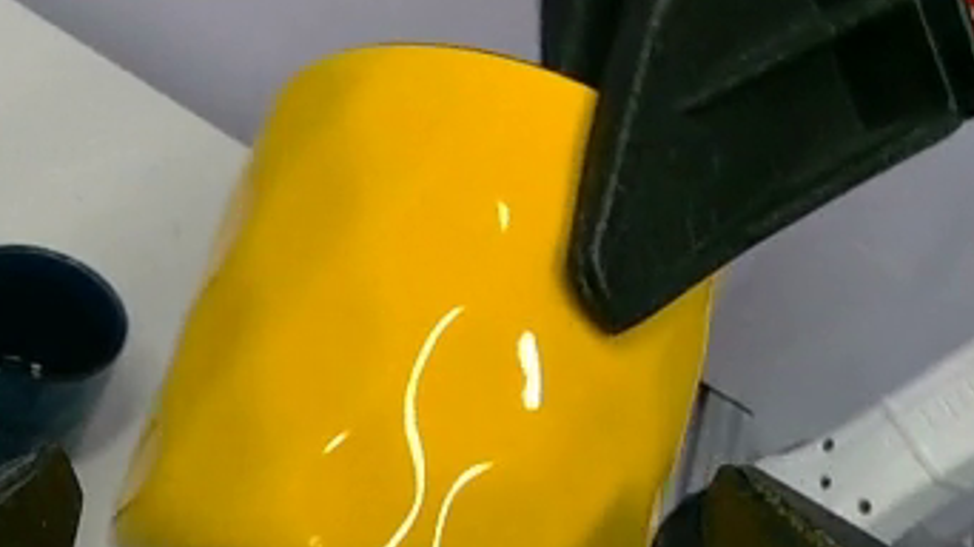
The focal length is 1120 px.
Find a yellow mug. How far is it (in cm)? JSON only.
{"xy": [422, 414], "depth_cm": 14.9}
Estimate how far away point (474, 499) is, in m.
0.148
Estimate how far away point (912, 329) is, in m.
0.801
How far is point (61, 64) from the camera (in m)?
0.804
